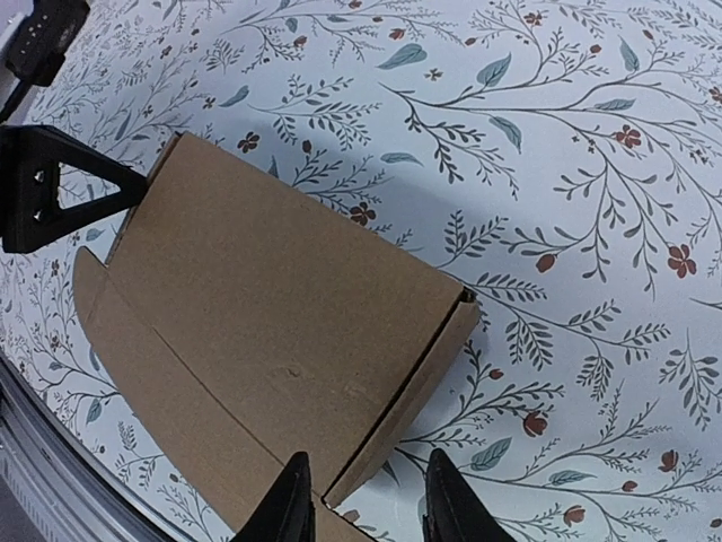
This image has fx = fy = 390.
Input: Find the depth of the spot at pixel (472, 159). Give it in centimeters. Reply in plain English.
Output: The z-distance from the camera to the spot at pixel (472, 159) is 20.1 cm.
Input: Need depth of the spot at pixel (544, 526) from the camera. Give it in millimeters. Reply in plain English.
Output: Along the camera's viewing axis, the spot at pixel (544, 526) is 149 mm out.
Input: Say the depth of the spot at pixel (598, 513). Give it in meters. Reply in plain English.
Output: The camera sees the spot at pixel (598, 513) at a depth of 0.142 m.
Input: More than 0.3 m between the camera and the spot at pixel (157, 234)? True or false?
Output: False
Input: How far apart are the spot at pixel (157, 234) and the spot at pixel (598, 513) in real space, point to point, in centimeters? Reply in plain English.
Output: A straight line from the spot at pixel (157, 234) to the spot at pixel (598, 513) would be 27.0 cm long.
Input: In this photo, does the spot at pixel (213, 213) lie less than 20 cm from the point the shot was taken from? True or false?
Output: True
